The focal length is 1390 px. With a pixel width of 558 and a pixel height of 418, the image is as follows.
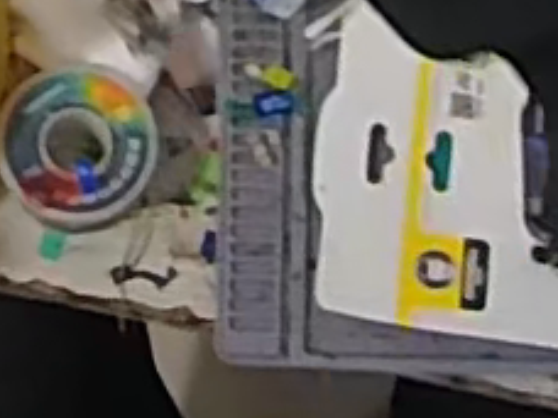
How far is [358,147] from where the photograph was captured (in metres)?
0.501

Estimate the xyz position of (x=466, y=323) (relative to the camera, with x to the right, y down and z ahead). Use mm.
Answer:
(65, 40, 493)

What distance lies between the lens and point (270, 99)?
50.2cm

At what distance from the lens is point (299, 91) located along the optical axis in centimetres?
50.3

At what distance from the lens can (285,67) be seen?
0.504 meters

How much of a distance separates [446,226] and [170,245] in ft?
0.321

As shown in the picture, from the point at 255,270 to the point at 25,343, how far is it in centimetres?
31.2

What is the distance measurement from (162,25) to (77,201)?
0.071 meters

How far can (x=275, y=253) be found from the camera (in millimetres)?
496

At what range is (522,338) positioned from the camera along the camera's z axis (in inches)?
19.34

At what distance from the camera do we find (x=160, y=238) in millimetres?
498

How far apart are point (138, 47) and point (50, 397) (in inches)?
13.24

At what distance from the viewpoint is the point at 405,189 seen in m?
0.499

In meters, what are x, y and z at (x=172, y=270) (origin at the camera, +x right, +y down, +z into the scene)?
(-0.038, 0.022, 0.496)

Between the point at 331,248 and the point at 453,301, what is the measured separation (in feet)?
0.151

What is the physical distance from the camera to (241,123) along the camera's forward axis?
501 mm

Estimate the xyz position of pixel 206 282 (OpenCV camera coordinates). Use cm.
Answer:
(-2.6, 2.6, 49.7)

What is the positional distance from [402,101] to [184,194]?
0.085 m
